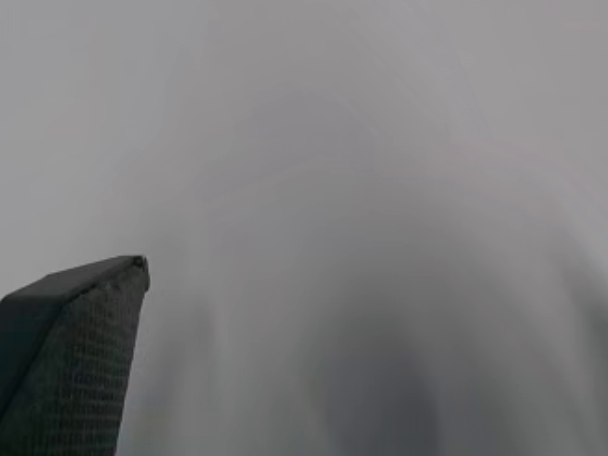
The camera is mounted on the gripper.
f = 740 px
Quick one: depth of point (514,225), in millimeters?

Around 146 millimeters.

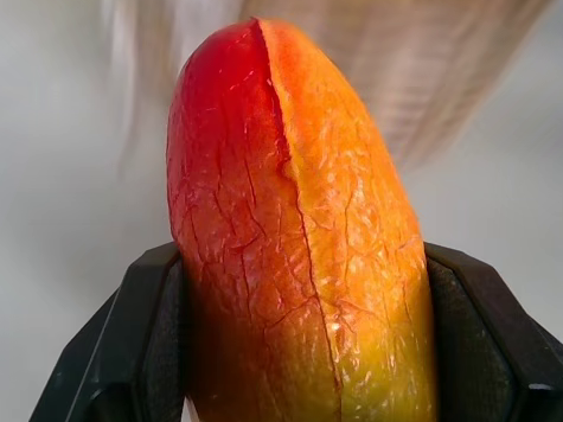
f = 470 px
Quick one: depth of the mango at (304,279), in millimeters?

Around 67 millimeters.

